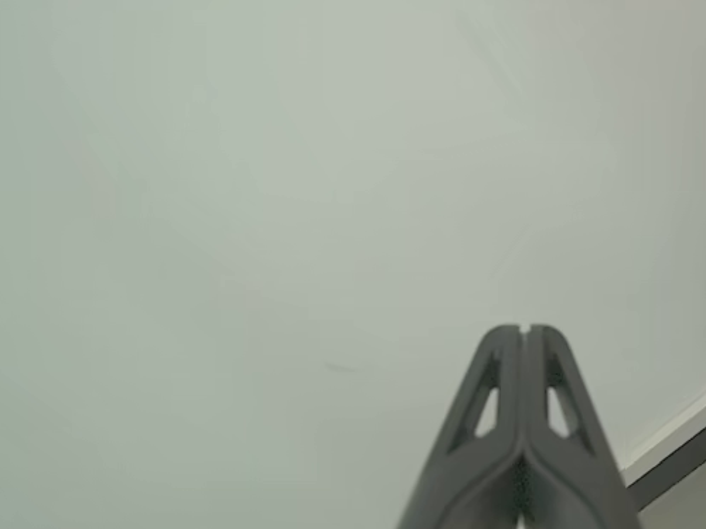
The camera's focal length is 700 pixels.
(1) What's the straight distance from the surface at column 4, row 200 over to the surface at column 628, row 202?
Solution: 53.4 cm
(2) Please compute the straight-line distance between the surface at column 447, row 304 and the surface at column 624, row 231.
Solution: 17.9 cm
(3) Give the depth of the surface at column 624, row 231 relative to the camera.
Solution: 58.7 cm
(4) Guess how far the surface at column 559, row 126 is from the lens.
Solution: 55.5 cm
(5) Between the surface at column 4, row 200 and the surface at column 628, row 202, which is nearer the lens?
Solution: the surface at column 628, row 202
